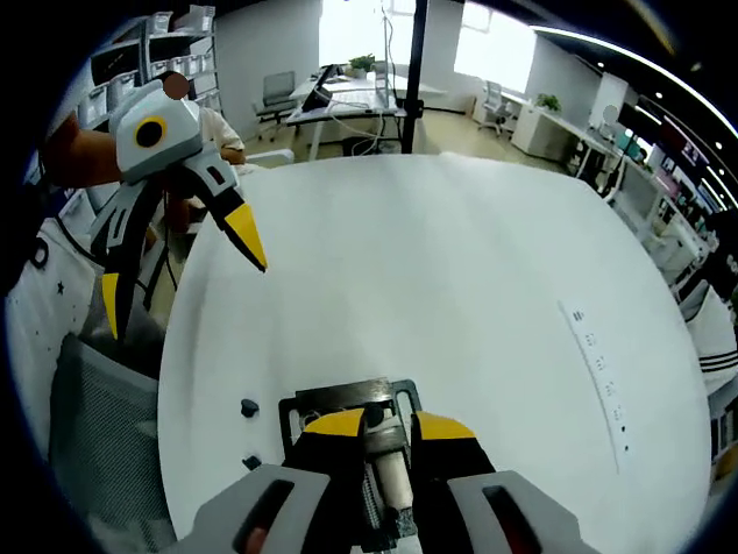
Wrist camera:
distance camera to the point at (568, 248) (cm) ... 37
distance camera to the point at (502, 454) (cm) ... 17
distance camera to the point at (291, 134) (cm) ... 264
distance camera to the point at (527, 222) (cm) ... 41
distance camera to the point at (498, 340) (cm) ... 26
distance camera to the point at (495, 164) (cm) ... 57
